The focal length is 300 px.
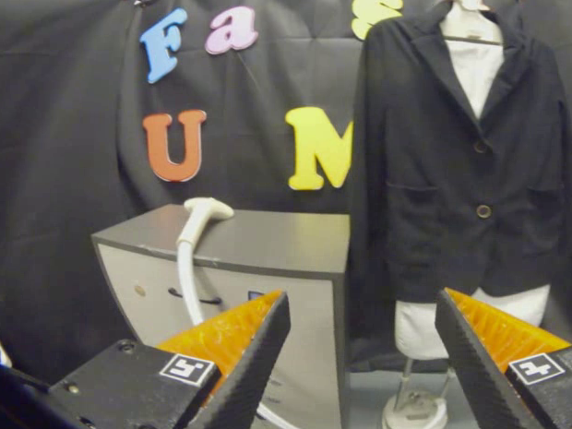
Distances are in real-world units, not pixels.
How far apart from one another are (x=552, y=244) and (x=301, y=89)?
919 mm

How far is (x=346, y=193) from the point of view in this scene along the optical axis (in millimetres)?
996

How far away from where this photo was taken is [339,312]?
46.2 cm

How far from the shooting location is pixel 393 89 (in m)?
0.46

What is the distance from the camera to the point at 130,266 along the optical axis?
21.66 inches

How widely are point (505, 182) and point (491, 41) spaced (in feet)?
1.12

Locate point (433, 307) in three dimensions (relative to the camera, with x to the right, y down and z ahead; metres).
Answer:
(0.266, 0.215, 0.496)

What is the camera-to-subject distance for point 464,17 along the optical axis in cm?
40.1

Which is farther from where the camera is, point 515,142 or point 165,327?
point 165,327

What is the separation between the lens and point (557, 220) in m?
0.41

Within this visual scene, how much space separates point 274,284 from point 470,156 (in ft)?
1.38

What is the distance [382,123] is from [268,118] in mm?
577

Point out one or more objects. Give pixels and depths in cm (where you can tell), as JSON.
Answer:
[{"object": "steamer", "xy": [205, 209], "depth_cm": 61.9}, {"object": "jacket", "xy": [466, 166], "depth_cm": 44.6}, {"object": "stand", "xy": [415, 411]}, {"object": "cabinet", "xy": [268, 242], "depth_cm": 56.4}]

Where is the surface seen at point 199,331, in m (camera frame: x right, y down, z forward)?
(-0.040, 0.057, 0.115)

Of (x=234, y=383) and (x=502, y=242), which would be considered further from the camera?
(x=502, y=242)

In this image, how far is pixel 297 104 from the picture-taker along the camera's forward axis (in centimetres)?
95.4

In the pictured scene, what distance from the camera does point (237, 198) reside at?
3.601ft

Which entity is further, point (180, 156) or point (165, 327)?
point (180, 156)
